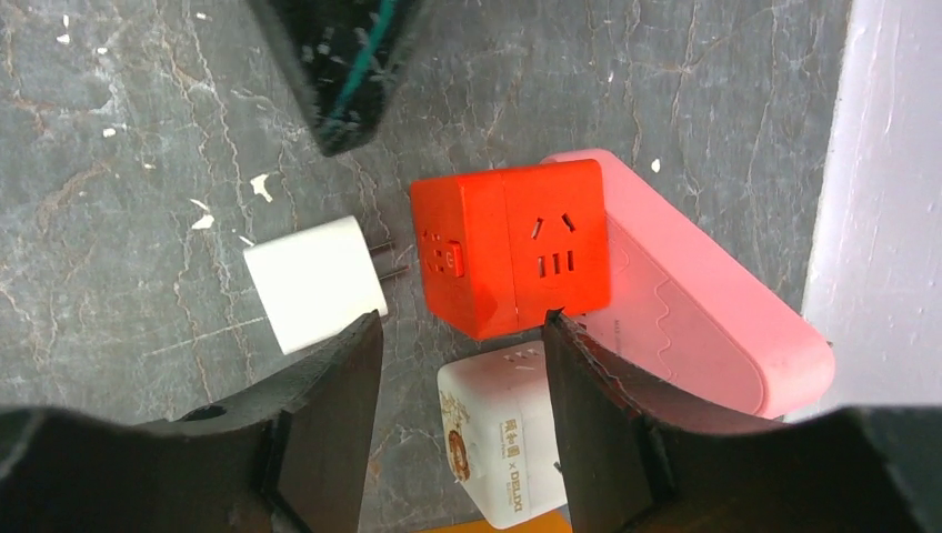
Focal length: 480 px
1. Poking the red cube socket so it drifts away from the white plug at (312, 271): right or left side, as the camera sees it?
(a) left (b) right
(a) left
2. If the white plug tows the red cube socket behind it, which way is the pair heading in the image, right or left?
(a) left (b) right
(a) left
